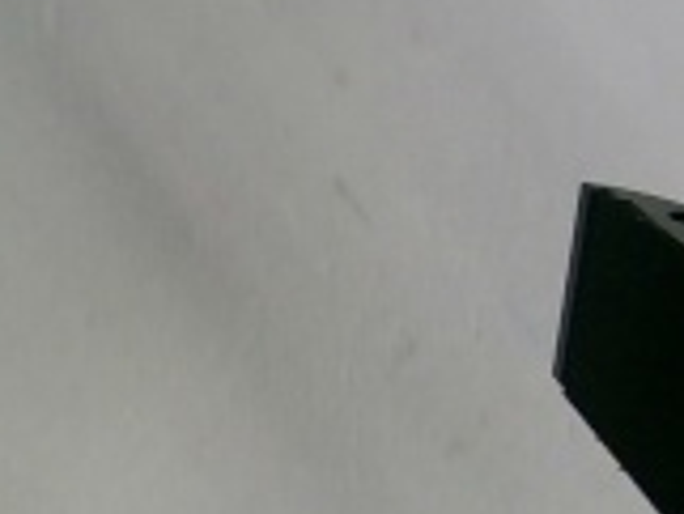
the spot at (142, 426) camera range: 0.232m
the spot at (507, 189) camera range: 0.249m
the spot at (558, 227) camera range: 0.253m
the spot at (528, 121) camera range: 0.249m
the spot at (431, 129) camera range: 0.244m
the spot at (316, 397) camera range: 0.242m
